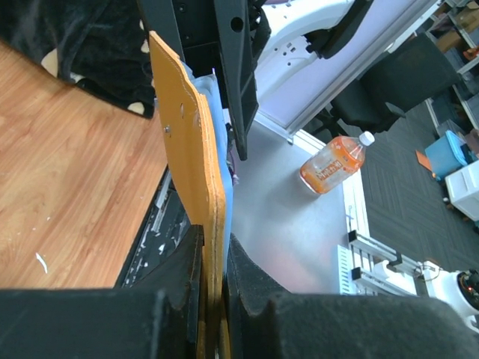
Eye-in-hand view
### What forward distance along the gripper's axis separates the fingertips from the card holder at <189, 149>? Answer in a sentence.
Ignoring sideways offset, the card holder at <189, 149> is ahead of the fingertips along the tool axis by 1.3 cm.

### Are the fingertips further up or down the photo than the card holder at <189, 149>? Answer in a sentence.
The fingertips are further down in the photo.

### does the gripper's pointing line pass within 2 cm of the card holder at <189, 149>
no

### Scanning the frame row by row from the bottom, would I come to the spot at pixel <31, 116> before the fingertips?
No.

